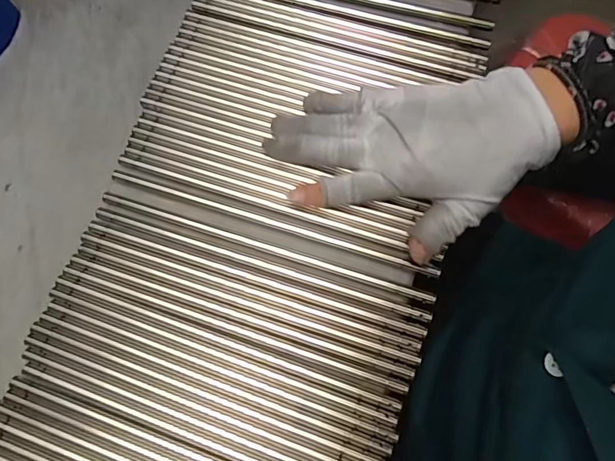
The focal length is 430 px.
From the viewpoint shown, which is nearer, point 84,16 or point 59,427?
point 59,427

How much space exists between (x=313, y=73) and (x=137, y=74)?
0.132 meters

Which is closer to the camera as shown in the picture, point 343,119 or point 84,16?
point 343,119

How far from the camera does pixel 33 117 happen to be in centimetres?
31.3

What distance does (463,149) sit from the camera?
0.258 meters

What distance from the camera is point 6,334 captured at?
0.270 metres

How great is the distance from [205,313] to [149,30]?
0.730 ft

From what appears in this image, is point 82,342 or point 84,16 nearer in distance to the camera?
point 82,342

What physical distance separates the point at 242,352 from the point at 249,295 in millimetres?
35

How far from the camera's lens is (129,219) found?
11.45 inches

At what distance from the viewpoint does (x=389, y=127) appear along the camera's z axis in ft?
0.908

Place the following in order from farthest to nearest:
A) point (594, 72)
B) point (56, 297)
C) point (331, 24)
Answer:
point (331, 24), point (56, 297), point (594, 72)

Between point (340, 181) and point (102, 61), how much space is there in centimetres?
20.8

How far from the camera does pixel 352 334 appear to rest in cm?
26.9

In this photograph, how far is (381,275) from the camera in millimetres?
281

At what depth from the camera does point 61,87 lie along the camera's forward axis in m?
0.321

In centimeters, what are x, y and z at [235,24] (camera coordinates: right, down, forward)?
(-5.6, -15.8, 32.9)

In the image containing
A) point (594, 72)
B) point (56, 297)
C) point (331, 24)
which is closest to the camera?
point (594, 72)

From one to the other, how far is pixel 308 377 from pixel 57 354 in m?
0.158

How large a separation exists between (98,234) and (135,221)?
2.6 centimetres

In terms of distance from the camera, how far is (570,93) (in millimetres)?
251

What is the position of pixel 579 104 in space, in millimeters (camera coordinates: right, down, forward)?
(156, -72, 250)

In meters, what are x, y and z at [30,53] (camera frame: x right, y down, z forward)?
(-0.214, -0.137, 0.327)
